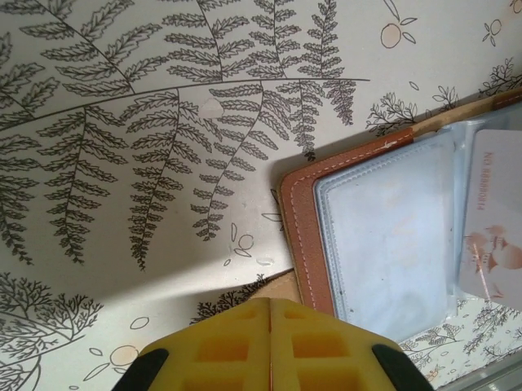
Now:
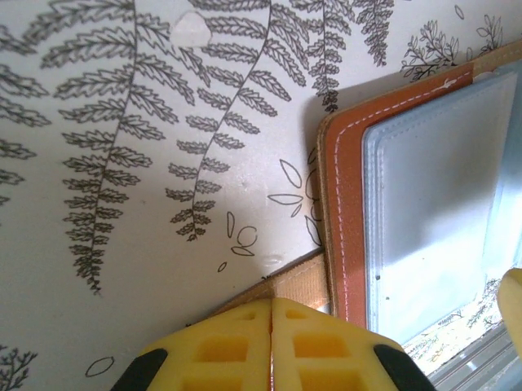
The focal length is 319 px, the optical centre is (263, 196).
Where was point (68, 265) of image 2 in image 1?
[127, 249]
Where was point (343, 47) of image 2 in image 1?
[317, 114]
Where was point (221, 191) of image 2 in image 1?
[227, 208]
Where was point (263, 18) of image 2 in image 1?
[258, 99]
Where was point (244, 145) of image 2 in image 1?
[244, 178]
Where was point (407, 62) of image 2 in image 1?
[371, 121]
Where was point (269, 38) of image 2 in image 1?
[262, 111]
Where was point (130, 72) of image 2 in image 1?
[173, 133]
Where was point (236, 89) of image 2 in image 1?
[239, 142]
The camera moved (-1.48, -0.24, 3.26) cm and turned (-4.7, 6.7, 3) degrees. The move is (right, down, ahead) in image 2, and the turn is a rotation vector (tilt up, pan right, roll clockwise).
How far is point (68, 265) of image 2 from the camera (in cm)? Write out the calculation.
In image 1: (127, 249)
Lens distortion: small
Corrected for the turn = (127, 249) rotated by (4.7, -6.7, -3) degrees = (85, 233)
Disparity in y = 233 − 265 = -32 px
Pixels from centre = 233 − 196 = 37 px
Depth = (focal length × move down − pixels from centre × move ahead) ÷ disparity = (319 × (-0.24) − 37 × 3.26) ÷ (-32) = (-76.56 − 120.62) ÷ (-32) = -197.18 ÷ (-32) = 6.2 cm
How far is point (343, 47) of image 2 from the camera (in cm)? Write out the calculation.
In image 1: (317, 114)
Lens distortion: small
Corrected for the turn = (317, 114) rotated by (4.7, -6.7, -3) degrees = (275, 85)
Disparity in x = 275 − 343 = -68 px
Pixels from centre = 275 − 263 = 12 px
Depth = (focal length × move right − pixels from centre × move ahead) ÷ disparity = (319 × (-1.48) − 12 × 3.26) ÷ (-68) = (-472.12 − 39.12) ÷ (-68) = -511.24 ÷ (-68) = 7.5 cm
